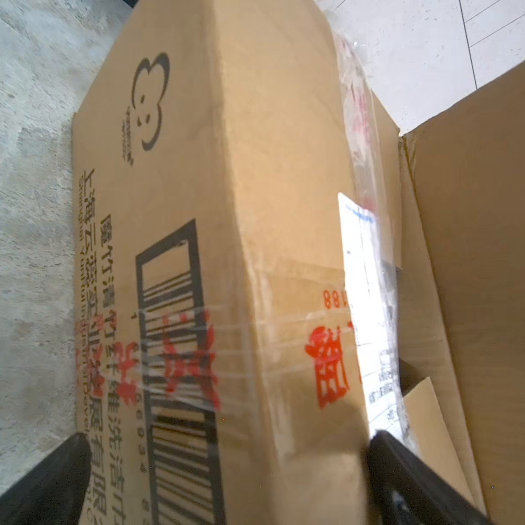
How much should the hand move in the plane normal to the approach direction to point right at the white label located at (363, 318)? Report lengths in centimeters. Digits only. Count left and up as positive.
[-5.0, 2.9]

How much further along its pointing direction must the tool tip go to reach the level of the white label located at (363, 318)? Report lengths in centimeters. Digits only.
2.6

